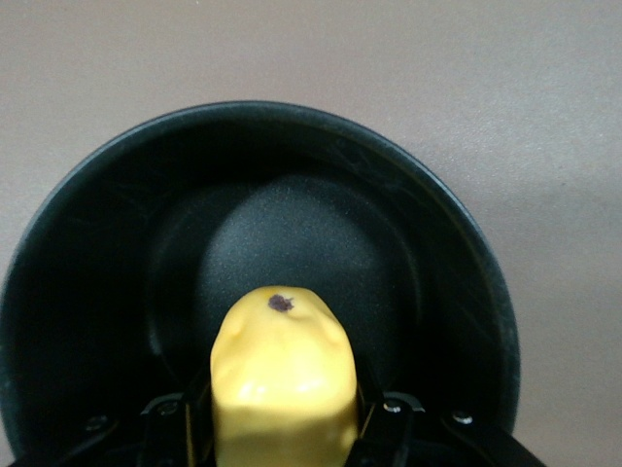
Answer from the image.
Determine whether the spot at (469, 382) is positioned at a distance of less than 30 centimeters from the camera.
Yes
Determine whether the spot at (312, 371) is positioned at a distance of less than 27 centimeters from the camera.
Yes
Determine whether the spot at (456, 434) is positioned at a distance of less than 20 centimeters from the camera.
Yes
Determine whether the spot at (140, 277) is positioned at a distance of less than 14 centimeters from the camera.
No
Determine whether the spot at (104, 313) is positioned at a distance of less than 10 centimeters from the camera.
No
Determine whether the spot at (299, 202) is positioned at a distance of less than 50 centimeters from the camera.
Yes
